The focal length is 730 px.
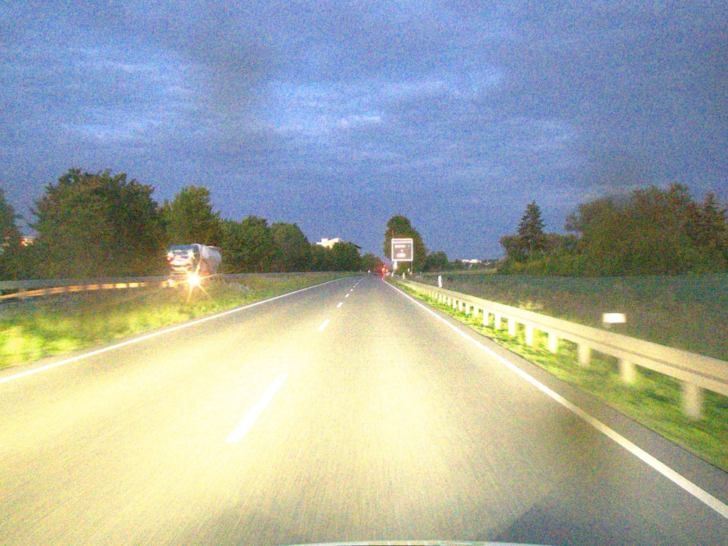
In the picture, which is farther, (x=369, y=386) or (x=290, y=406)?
(x=369, y=386)

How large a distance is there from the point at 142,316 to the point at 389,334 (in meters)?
6.80

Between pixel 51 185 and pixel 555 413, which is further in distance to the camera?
pixel 51 185

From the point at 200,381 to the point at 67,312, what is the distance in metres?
8.73

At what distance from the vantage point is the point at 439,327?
65.9 ft

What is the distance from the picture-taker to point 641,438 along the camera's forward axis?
22.1ft

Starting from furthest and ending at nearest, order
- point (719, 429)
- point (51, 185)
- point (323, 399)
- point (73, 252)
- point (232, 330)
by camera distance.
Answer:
point (51, 185)
point (73, 252)
point (232, 330)
point (323, 399)
point (719, 429)

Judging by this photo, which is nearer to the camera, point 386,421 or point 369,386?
point 386,421

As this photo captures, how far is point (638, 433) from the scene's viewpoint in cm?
697

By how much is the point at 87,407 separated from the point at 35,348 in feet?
16.7

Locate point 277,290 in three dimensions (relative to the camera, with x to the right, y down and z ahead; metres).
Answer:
(-5.33, 1.00, 45.60)

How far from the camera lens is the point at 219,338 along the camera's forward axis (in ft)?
53.9

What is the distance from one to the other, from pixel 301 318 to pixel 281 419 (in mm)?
15699

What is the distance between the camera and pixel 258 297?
36214mm

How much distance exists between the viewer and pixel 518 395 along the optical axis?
29.9 feet

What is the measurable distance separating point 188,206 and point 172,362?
2782 inches

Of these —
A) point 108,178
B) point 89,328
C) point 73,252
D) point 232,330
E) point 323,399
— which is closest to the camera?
point 323,399

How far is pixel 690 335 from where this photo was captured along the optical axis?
13122 mm

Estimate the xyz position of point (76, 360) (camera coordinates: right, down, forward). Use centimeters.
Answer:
(-470, 136, 1218)

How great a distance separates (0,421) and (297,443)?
10.1ft

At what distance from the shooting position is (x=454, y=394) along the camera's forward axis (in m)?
9.18

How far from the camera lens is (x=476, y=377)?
1076 cm

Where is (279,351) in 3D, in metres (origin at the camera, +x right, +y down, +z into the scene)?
(-1.58, 1.41, 13.91)
